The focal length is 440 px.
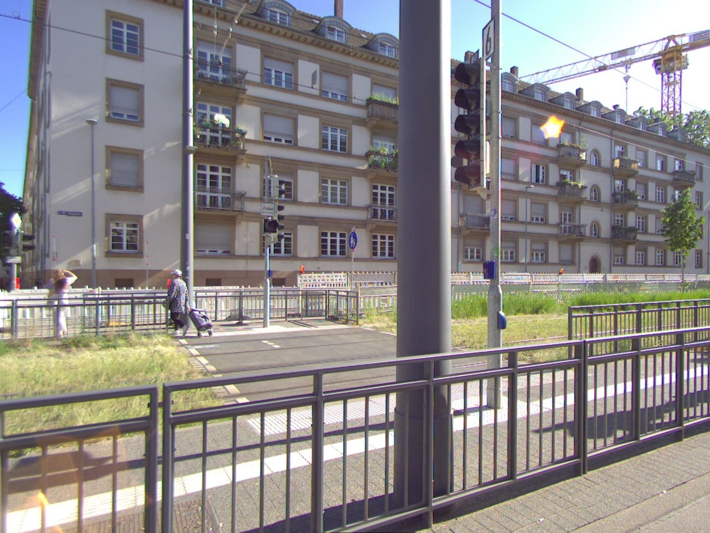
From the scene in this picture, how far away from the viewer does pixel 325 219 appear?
27.0 m

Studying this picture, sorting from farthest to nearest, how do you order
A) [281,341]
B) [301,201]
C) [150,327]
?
[301,201]
[150,327]
[281,341]

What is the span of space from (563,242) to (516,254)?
6198 millimetres

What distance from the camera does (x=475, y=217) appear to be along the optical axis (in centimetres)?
3307

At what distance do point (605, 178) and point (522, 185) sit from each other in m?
11.3

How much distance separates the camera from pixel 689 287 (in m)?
23.2

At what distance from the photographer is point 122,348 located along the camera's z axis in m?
8.36

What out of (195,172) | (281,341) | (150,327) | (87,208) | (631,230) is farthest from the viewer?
(631,230)

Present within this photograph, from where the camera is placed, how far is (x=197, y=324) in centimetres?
1040

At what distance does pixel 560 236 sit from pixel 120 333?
116 feet

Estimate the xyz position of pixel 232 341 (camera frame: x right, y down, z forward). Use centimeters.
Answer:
(-259, 153, 932)

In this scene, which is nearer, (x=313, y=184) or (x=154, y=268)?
(x=154, y=268)

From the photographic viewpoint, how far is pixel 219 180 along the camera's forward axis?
24.7m

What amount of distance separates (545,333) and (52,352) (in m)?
10.2

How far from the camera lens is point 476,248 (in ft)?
110

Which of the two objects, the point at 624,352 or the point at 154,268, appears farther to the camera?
the point at 154,268

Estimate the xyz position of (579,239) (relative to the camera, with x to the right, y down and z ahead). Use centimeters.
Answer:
(2025, -234, 3878)

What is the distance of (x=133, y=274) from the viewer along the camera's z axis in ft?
72.5

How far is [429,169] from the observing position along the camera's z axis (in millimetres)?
2646

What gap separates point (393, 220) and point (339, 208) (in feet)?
82.0

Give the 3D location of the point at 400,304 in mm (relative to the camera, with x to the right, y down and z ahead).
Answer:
(275, 222, 2642)

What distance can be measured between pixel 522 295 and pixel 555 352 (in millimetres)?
10678

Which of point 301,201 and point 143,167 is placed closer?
point 143,167
